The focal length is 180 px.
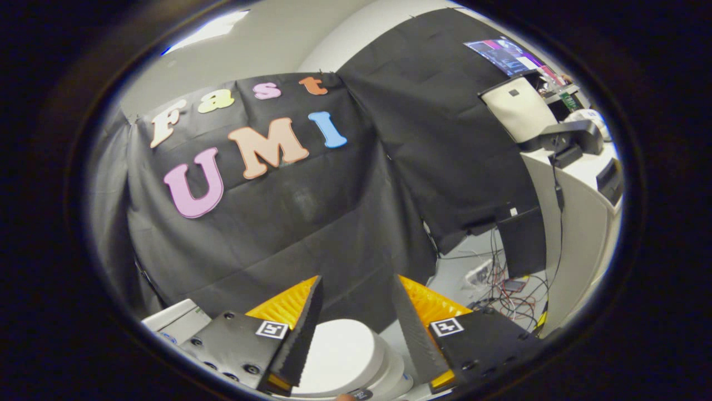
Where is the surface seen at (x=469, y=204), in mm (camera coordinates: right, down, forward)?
(620, -25, 898)

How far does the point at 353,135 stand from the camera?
1.017 meters

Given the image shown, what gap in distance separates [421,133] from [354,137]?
400 mm

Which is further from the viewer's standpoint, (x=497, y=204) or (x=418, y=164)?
(x=418, y=164)

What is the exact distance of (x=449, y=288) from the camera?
0.742 metres

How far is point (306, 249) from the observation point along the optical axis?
718mm

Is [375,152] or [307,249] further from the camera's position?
[375,152]

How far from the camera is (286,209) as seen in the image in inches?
28.30

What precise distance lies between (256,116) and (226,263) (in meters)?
0.795

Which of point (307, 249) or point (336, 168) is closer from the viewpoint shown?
point (307, 249)

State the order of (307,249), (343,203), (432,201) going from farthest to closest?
(432,201) > (343,203) > (307,249)

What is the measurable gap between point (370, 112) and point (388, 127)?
0.626 feet

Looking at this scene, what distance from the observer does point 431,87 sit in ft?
2.435

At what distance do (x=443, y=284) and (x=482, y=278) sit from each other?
0.776ft

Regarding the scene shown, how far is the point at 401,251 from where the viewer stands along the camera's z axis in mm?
951

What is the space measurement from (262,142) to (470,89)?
1.095 m

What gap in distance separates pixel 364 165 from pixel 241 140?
67.6 centimetres

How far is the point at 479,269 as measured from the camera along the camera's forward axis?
2.120 ft

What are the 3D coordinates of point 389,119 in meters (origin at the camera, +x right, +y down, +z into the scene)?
(0.186, -0.635, 1.006)

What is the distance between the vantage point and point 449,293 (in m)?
0.700

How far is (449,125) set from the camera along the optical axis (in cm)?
79.4

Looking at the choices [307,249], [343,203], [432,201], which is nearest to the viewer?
[307,249]

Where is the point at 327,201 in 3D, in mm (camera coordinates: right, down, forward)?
(-148, -35, 828)
